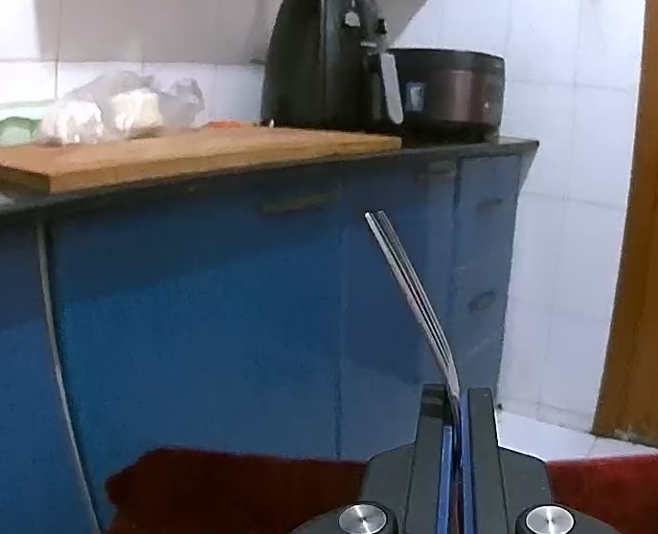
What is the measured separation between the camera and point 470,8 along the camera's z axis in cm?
145.9

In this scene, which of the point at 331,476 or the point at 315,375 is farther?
the point at 315,375

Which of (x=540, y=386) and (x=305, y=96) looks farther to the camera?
(x=540, y=386)

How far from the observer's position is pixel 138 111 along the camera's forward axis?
797 millimetres

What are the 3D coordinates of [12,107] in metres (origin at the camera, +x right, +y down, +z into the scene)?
(-0.522, -0.242, 0.833)

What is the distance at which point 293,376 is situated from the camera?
0.86 metres

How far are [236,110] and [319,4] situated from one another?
1.149 feet

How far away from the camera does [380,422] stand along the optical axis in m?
1.10

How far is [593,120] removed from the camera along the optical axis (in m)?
1.33

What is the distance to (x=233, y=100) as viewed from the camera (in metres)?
1.31

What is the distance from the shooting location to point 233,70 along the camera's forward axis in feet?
4.21

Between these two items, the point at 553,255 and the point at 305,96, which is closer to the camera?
the point at 305,96

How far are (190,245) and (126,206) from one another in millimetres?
101

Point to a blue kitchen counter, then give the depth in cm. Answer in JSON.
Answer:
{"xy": [193, 189], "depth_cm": 64.7}

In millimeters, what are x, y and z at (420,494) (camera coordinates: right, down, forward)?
(13, 35, 86)

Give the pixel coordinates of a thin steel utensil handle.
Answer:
(414,302)

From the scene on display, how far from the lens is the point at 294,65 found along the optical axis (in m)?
1.12

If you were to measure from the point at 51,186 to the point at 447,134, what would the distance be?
1019mm

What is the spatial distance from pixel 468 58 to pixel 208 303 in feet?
2.92
